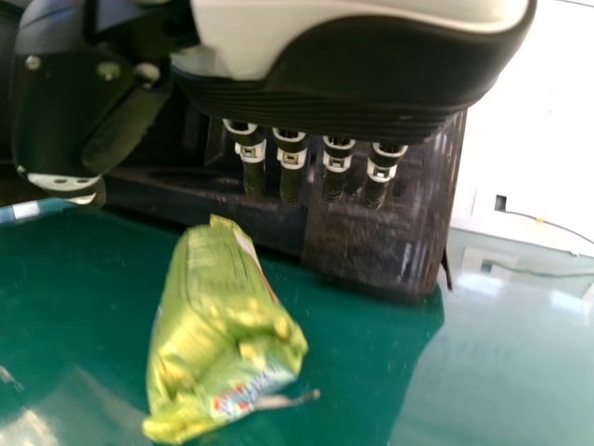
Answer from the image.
Measured from the camera, the farther of point (557, 125) and point (304, 228) is point (557, 125).
Judging by eye, point (334, 211) is 25 centimeters from the camera.
Going straight from point (304, 228) to point (334, 211) covers 4 centimeters.
The distance from the camera to point (510, 250) exceeds that to point (350, 315) by 30 centimeters.
Point (80, 255) appears at a camera distance of 25 centimeters.
Point (296, 418) is at a depth of 12 centimeters.
A straight line from point (80, 255) to point (510, 250) would be 58 centimeters long.
The estimated distance from point (557, 125) to point (296, 418) is 71 centimeters.
